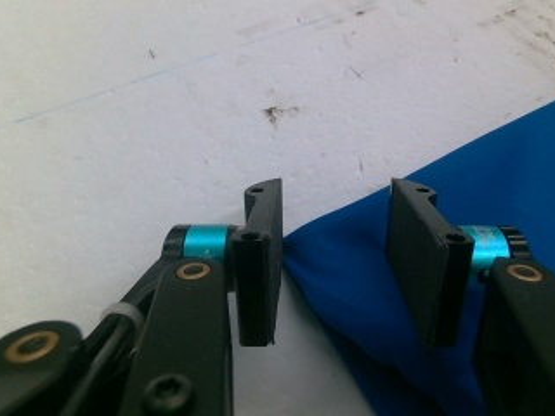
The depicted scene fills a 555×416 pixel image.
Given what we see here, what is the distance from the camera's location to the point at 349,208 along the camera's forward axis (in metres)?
0.112

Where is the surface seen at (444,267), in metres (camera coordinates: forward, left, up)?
(0.072, -0.033, -0.012)

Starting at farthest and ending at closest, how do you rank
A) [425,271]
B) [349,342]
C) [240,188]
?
[240,188]
[349,342]
[425,271]

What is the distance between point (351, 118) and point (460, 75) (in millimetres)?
56

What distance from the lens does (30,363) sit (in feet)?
0.180

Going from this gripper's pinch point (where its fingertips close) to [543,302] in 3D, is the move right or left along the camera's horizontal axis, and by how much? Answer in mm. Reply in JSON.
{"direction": "right", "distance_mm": 27}

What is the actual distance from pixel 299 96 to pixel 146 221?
0.239ft

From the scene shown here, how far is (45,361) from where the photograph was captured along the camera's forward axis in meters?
0.055

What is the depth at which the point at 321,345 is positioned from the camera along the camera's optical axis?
0.327 ft

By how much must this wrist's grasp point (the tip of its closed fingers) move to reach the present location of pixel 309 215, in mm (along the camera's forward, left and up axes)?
(9, 7, -1)

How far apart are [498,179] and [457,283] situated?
2.33 inches

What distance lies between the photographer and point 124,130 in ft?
0.447

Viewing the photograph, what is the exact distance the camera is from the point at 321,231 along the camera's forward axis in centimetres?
11.0

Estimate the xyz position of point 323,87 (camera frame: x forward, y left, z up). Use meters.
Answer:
(0.148, -0.018, 0.048)

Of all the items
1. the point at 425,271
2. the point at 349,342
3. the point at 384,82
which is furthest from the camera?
the point at 384,82

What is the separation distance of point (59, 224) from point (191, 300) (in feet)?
0.245

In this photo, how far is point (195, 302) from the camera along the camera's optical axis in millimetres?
64

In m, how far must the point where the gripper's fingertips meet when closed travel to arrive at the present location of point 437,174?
0.035

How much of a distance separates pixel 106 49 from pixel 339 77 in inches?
3.77

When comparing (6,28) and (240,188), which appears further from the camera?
(6,28)

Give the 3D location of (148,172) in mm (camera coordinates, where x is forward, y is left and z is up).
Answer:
(127, 42, 12)

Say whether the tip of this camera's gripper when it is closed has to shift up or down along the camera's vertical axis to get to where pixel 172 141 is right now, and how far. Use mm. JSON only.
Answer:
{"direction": "up", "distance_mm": 25}

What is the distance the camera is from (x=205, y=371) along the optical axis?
5.0cm

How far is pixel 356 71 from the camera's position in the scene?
153 millimetres

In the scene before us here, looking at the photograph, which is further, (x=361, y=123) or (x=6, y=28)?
(x=6, y=28)

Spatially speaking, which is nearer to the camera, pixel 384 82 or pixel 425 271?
pixel 425 271

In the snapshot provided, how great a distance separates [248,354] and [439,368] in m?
0.047
